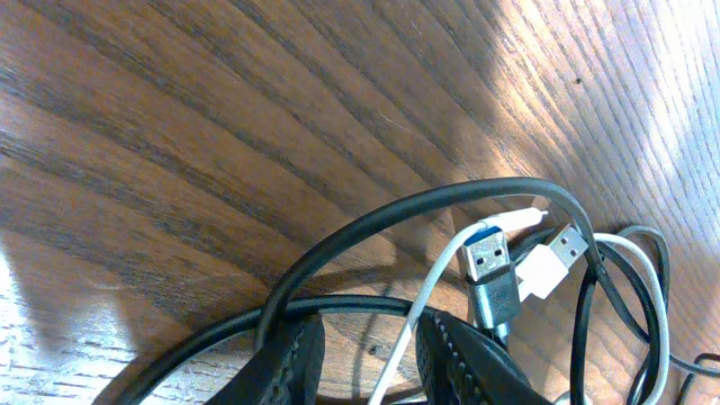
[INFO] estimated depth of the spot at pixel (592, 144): 13.8 centimeters
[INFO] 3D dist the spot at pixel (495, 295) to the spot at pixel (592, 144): 7.2 centimeters
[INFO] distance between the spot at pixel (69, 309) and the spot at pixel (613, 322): 23.8 centimeters
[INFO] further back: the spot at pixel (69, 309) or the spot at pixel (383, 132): the spot at pixel (383, 132)
